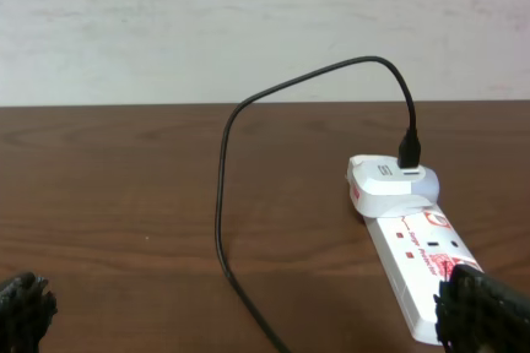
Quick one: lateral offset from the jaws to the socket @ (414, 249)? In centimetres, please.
right by 13.3 cm
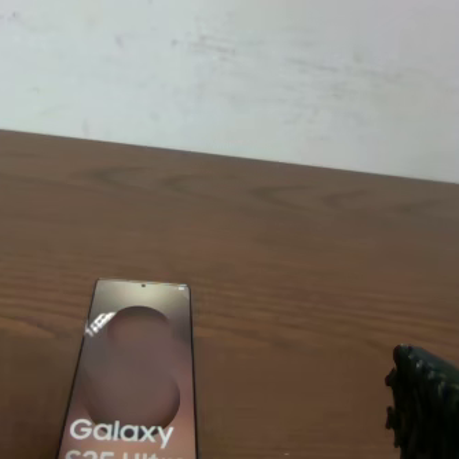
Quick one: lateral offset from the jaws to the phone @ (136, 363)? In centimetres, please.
left by 3.9 cm
